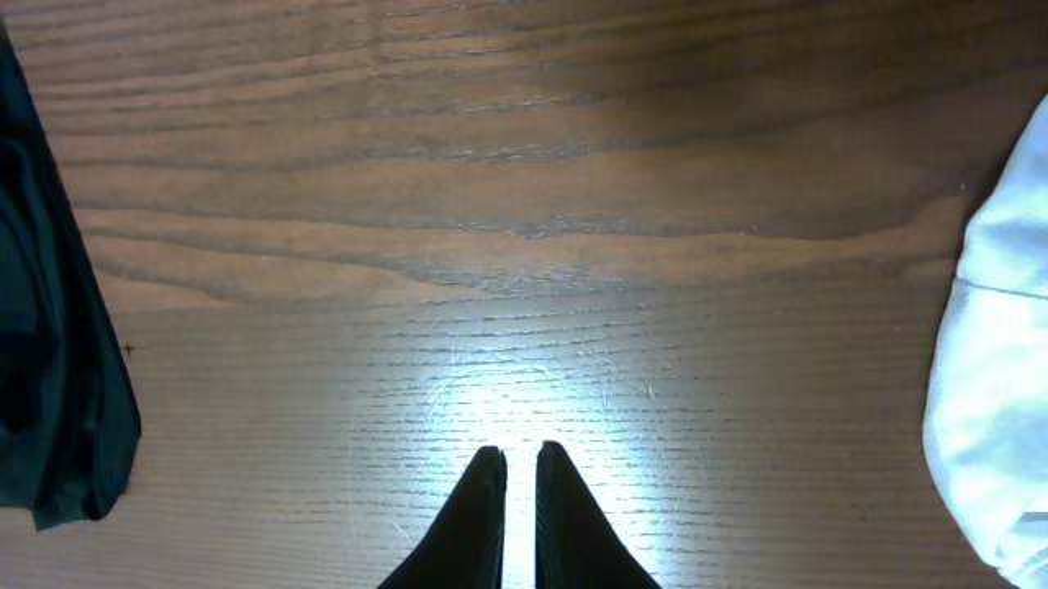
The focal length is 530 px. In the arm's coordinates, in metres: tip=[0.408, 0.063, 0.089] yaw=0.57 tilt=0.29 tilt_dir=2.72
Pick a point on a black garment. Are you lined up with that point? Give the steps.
Black garment: at (71, 427)
Spot straight below the gripper: (566, 338)
Gap right in the picture ≈ -0.221 m
Gap up in the picture ≈ -0.052 m
Picture right, in the arm's axes = (cos(yaw), sin(yaw)) = (cos(0.57), sin(0.57)) = (0.842, 0.540)
Picture up, in the arm's axes = (-sin(yaw), cos(yaw)) = (-0.540, 0.842)
Move = gap right · picture right + gap up · picture up = -0.221 · (0.842, 0.540) + (-0.052) · (-0.540, 0.842) = (-0.158, -0.163) m
New position = tip + move = (0.408, 0.063) + (-0.158, -0.163) = (0.250, -0.100) m
Distance to move = √((-0.158)² + (-0.163)²) = 0.227 m
Lined up (within 0.02 m)? 0.227 ≥ 0.02, so no
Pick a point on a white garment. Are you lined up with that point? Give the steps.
White garment: at (988, 390)
Spot straight below the gripper: (566, 338)
Gap right in the picture ≈ 0.131 m
Gap up in the picture ≈ -0.008 m
Picture right, in the arm's axes = (cos(yaw), sin(yaw)) = (cos(0.57), sin(0.57)) = (0.842, 0.540)
Picture up, in the arm's axes = (-sin(yaw), cos(yaw)) = (-0.540, 0.842)
Move = gap right · picture right + gap up · picture up = 0.131 · (0.842, 0.540) + (-0.008) · (-0.540, 0.842) = (0.115, 0.064) m
New position = tip + move = (0.408, 0.063) + (0.115, 0.064) = (0.523, 0.127) m
Distance to move = √(0.115² + 0.064²) = 0.132 m
Lined up (within 0.02 m)? 0.132 ≥ 0.02, so no
